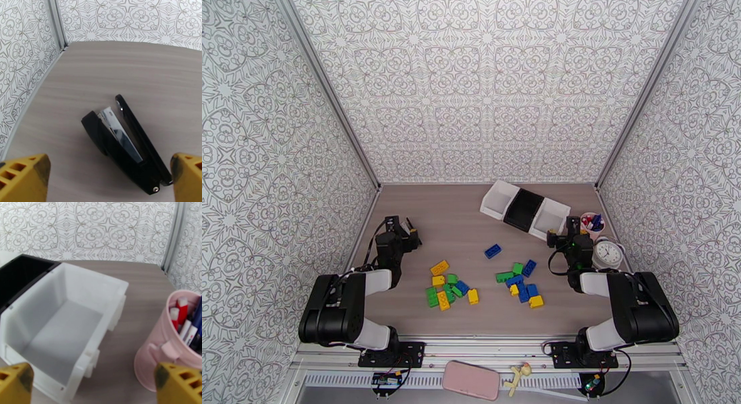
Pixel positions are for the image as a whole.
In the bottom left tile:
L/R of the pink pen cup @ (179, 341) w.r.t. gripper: right
